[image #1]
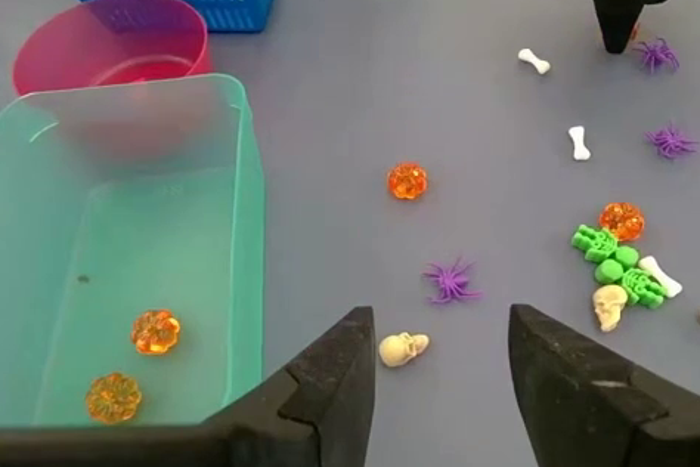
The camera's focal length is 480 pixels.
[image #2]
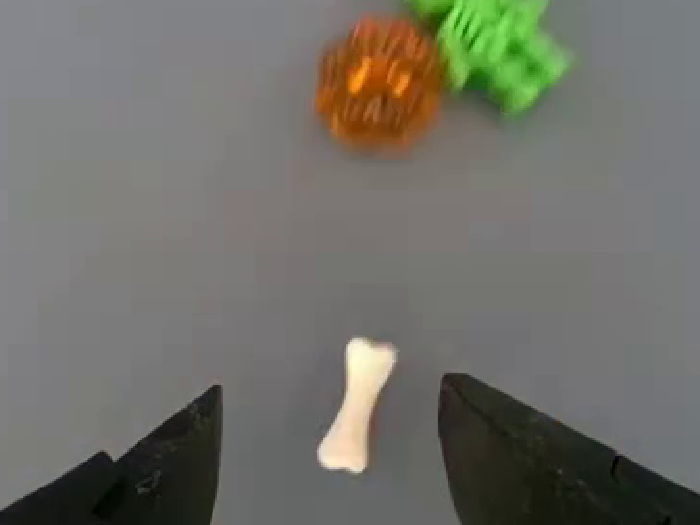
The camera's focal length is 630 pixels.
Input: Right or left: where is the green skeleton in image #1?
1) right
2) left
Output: 1
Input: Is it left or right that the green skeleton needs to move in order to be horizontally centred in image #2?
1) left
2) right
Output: 1
